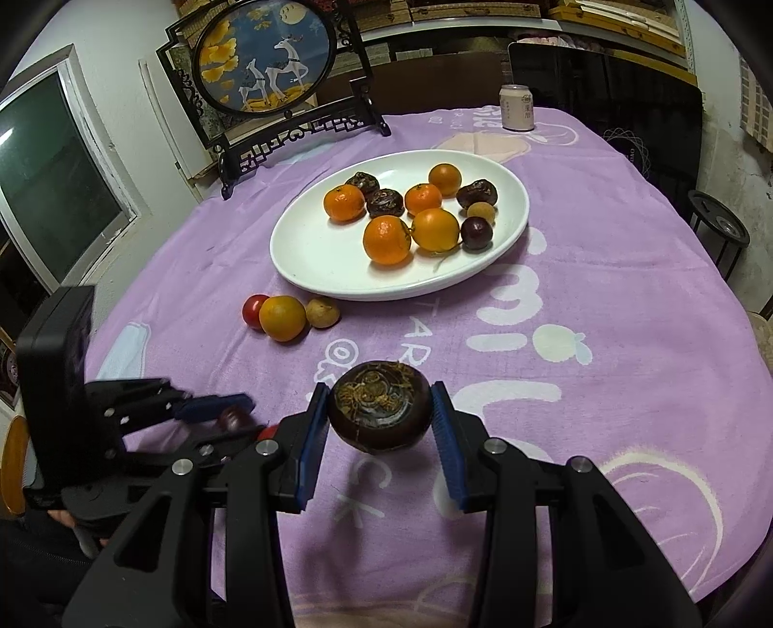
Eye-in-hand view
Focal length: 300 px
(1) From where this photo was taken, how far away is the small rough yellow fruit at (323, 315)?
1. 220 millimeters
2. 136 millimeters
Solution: 1
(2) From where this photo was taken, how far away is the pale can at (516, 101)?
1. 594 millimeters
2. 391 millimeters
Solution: 2
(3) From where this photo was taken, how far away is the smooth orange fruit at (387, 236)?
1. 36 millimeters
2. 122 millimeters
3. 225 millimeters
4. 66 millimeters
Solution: 3
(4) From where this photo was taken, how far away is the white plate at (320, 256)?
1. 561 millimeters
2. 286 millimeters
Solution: 2
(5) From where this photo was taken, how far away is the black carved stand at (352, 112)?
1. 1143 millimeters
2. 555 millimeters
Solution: 2
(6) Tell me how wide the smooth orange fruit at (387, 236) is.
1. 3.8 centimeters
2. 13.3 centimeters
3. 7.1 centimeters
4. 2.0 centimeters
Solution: 1
